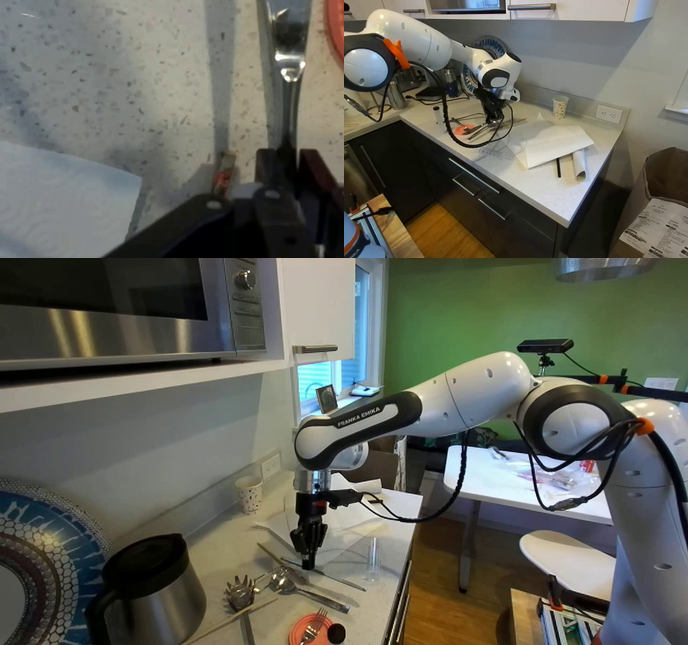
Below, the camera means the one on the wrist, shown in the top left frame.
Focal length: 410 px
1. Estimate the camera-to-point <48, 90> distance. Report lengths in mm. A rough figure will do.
183
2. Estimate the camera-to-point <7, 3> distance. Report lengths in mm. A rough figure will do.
173
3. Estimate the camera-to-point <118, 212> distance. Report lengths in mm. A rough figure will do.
201
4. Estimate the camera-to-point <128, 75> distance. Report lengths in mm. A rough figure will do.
194
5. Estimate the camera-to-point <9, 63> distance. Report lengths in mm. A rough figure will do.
177
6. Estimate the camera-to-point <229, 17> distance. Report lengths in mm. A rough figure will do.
205
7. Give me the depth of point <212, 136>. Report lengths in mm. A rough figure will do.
213
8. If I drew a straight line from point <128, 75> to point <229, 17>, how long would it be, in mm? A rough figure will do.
59
